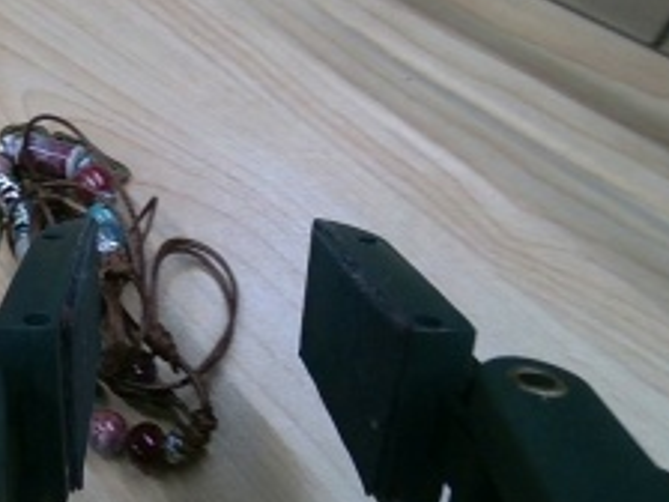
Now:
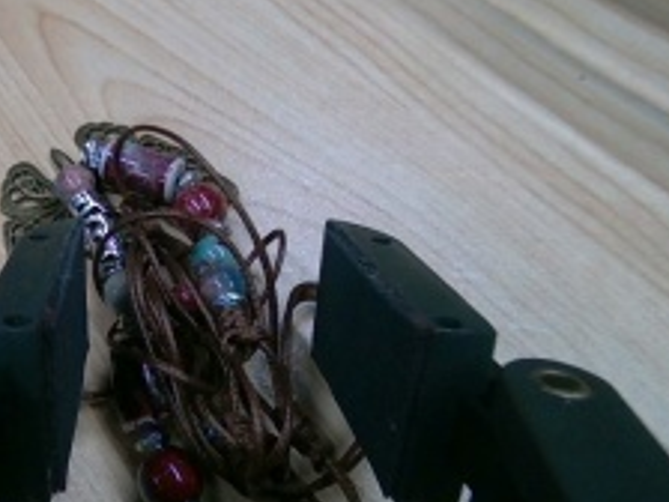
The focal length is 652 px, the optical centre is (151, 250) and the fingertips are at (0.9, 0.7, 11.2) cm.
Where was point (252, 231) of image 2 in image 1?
[130, 198]
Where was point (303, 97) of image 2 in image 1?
[188, 99]
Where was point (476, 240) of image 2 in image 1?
[318, 205]
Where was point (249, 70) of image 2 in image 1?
[145, 80]
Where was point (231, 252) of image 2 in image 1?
[114, 214]
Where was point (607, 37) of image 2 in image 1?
[430, 47]
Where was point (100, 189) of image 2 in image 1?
[16, 173]
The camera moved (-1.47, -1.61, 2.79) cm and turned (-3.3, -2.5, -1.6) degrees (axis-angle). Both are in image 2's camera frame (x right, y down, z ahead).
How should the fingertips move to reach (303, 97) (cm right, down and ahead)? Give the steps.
In image 1: (188, 99)
Lens distortion: small
With the camera's turn undone = (188, 99) rotated by (3.3, 2.5, 1.6) degrees = (222, 60)
Shift in x = 222 − 303 = -81 px
Pixels from centre = 222 − 151 = 71 px
Depth = (focal length × move right − pixels from centre × move ahead) / shift = (652 × (-1.47) − 71 × 2.79) / (-81) = (-958.44 − 198.09) / (-81) = -1156.53 / (-81) = 14.3 cm
Right of the camera = (x − centre x) × depth / focal length = (303 − 151) × 14.3 / 652 = 3.3 cm
Down from the camera = (y − centre y) × depth / focal length = (97 − 250) × 14.3 / 652 = -3.4 cm
From the fingertips = (right, down, depth) − fingertips = (3.3, -3.4, 14.3) − (0.9, 0.7, 11.2) = (2.4, -4.1, 3.1) cm
Would the fingertips close on that exact spot? no
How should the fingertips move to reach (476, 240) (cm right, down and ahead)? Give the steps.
In image 1: (318, 205)
Lens distortion: small
With the camera's turn undone = (318, 205) rotated by (3.3, 2.5, 1.6) degrees = (351, 171)
Shift in x = 351 − 476 = -125 px
Pixels from centre = 351 − 151 = 200 px
Depth = (focal length × move right − pixels from centre × move ahead) / shift = (652 × (-1.47) − 200 × 2.79) / (-125) = (-958.44 − 558) / (-125) = -1516.44 / (-125) = 12.1 cm
Right of the camera = (x − centre x) × depth / focal length = (476 − 151) × 12.1 / 652 = 6.0 cm
Down from the camera = (y − centre y) × depth / focal length = (240 − 250) × 12.1 / 652 = -0.2 cm
From the fingertips = (right, down, depth) − fingertips = (6.0, -0.2, 12.1) − (0.9, 0.7, 11.2) = (5.1, -0.9, 0.9) cm
Would the fingertips close on that exact spot? no
